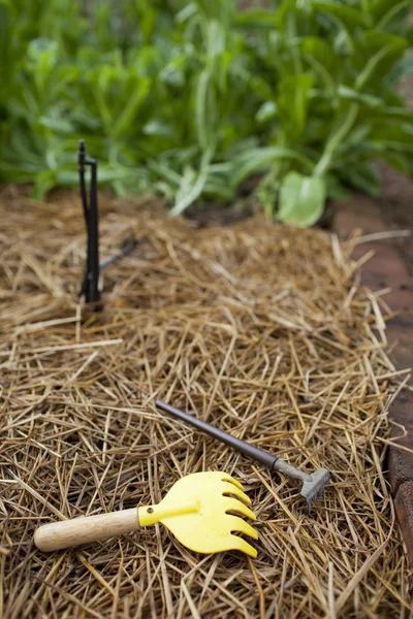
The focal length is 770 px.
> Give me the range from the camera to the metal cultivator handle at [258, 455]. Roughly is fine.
78 cm
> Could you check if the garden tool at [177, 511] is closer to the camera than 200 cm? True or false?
true
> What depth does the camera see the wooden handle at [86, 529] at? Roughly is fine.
69 cm
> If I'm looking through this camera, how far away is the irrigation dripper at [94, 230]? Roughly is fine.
98 cm
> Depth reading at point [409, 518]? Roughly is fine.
72 cm
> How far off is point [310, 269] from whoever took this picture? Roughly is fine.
115 cm
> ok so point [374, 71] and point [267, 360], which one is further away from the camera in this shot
point [374, 71]
